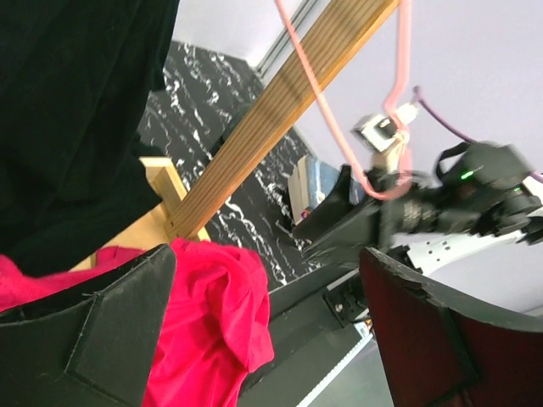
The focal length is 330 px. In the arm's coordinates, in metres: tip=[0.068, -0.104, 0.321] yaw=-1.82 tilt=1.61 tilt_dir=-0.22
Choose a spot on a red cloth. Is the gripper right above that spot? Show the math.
Red cloth: at (214, 341)
Spot straight below the gripper: (94, 394)
Error right in the image ≈ 0.111 m
Error up in the image ≈ 0.071 m
Image right, in the arm's axes = (cos(yaw), sin(yaw)) = (cos(-1.82), sin(-1.82)) = (-0.247, -0.969)
Image up, in the arm's axes = (-sin(yaw), cos(yaw)) = (0.969, -0.247)
Move = error right × image right + error up × image up = 0.111 × (-0.247, -0.969) + 0.071 × (0.969, -0.247) = (0.041, -0.125) m
New position = tip + move = (0.068, -0.104) + (0.041, -0.125) = (0.109, -0.229) m
Length of the move = √(0.041² + (-0.125)²) = 0.132 m
Lined up (within 0.02 m)? 0.132 ≥ 0.02, so no
